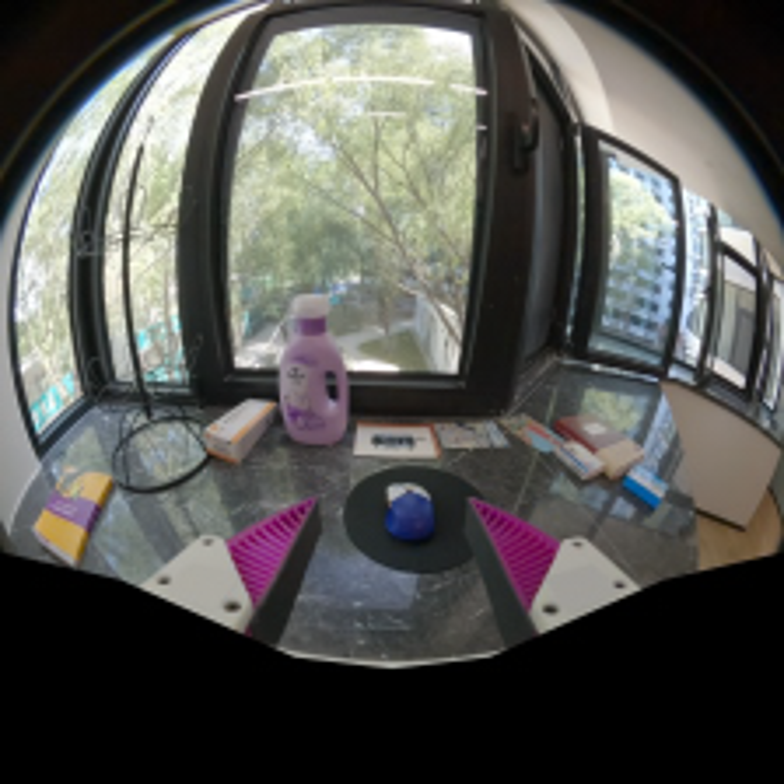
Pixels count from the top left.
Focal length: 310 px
Input: How far does the purple bottle near 309,411 lie from the point of view of this shot? No need to be exact.
Output: 0.53m
Input: Teleop here, how wide is the purple bottle near 309,411 so I can set the jaws? No need to be exact.
Output: 0.11m
